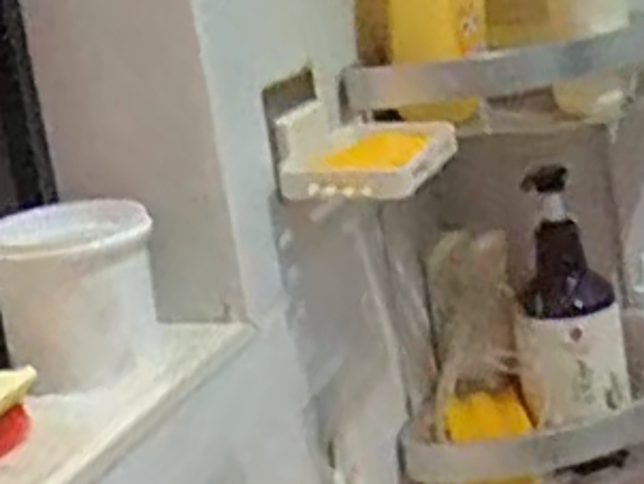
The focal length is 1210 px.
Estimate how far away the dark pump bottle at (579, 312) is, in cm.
94.2
